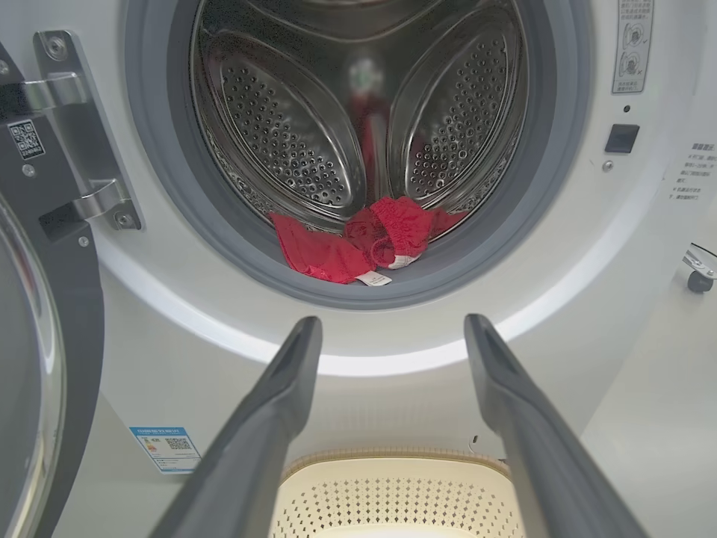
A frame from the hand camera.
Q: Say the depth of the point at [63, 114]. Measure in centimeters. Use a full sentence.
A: Measured from the camera, the point at [63, 114] is 26.0 cm away.
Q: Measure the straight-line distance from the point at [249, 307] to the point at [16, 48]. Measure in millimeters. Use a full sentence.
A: A straight line from the point at [249, 307] to the point at [16, 48] would be 242 mm long.
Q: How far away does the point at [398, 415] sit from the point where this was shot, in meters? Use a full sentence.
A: From where the picture was taken, the point at [398, 415] is about 0.437 m away.
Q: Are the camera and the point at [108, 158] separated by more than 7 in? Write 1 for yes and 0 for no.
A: 1
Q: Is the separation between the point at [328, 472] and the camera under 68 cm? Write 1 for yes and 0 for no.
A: 1
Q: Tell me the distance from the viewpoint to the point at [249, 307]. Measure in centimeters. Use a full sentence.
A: From the lens, the point at [249, 307] is about 35.9 cm away.
